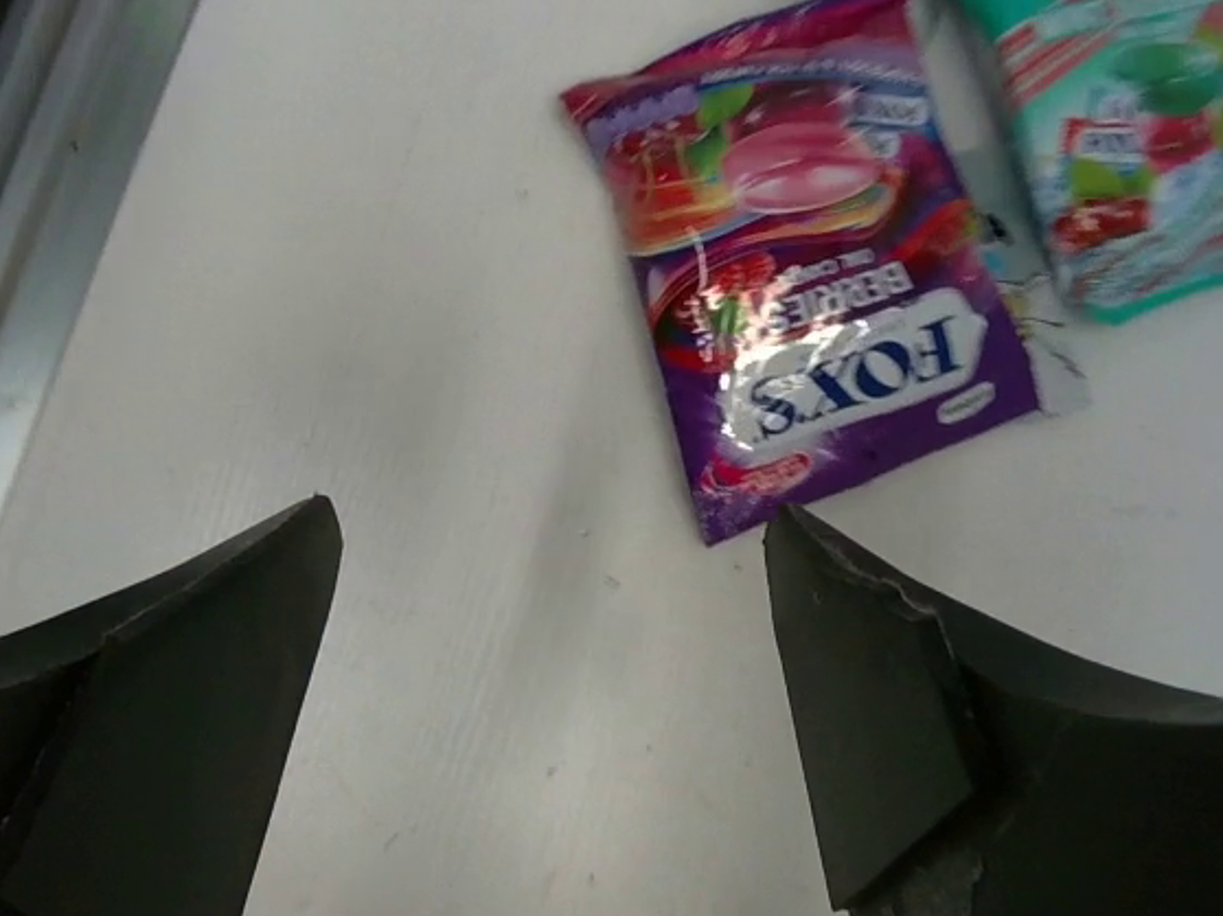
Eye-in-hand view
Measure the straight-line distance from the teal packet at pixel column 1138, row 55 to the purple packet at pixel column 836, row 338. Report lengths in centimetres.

Straight line: 16.4 centimetres.

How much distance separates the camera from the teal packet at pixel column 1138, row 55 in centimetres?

Maybe 31.3 centimetres.

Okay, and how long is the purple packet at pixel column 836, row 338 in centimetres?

Probably 17.0 centimetres.

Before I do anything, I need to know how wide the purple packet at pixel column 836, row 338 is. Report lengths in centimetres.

My estimate is 11.9 centimetres.

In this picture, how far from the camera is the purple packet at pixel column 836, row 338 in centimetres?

About 28.7 centimetres.

